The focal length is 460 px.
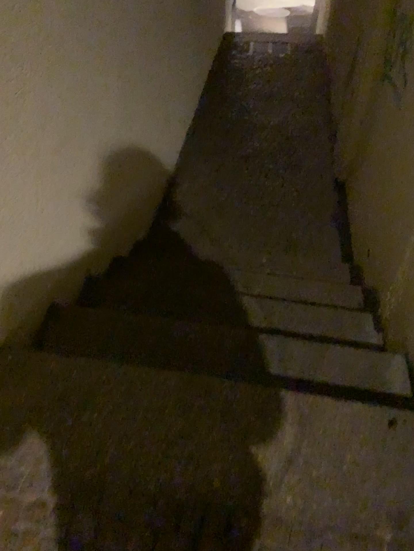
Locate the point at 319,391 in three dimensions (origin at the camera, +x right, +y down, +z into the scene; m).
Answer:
(0.33, 0.36, 1.35)

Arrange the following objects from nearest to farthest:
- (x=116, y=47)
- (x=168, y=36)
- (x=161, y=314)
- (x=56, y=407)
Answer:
(x=56, y=407) < (x=161, y=314) < (x=116, y=47) < (x=168, y=36)

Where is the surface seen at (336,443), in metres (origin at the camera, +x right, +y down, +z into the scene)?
(0.35, 0.47, 1.22)

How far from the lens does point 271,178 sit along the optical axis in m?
3.64

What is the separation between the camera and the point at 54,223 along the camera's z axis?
174 cm

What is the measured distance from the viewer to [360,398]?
4.33 ft

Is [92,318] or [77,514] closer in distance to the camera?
[77,514]

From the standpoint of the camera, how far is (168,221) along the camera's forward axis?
3.18m

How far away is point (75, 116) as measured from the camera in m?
1.84

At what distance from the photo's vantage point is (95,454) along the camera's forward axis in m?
1.20

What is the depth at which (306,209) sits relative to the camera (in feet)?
11.0

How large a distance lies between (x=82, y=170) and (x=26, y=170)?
1.60 feet

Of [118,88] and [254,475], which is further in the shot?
[118,88]

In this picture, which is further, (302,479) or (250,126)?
(250,126)

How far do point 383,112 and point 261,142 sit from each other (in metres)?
1.70

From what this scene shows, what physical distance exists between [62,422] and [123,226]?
59.4 inches

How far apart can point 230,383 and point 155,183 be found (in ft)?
6.86

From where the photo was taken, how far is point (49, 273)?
1.75 meters

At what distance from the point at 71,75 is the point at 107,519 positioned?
1.53m

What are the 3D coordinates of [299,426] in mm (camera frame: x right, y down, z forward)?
(257, 430, 1256)

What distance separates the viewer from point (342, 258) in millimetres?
2938

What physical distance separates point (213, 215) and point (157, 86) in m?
0.94

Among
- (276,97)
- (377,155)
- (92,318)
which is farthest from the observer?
(276,97)
